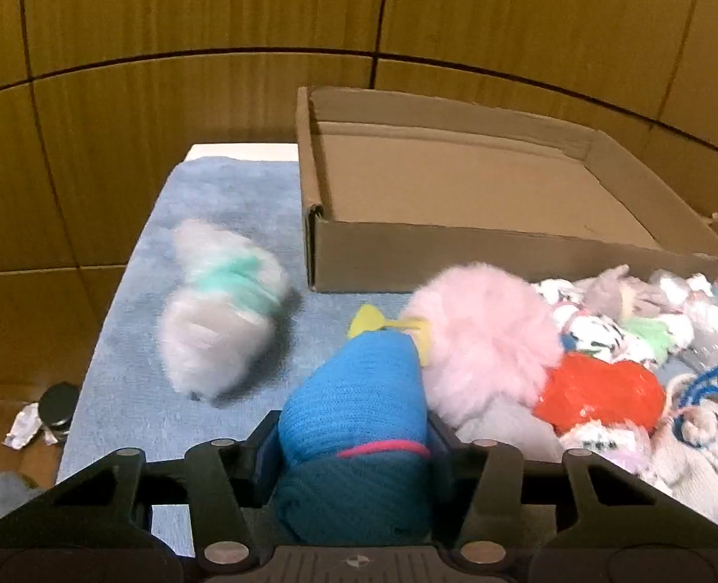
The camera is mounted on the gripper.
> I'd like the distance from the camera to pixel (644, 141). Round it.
0.40 m
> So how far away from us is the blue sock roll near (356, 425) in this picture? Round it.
0.11 m
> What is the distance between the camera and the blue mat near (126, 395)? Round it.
0.17 m
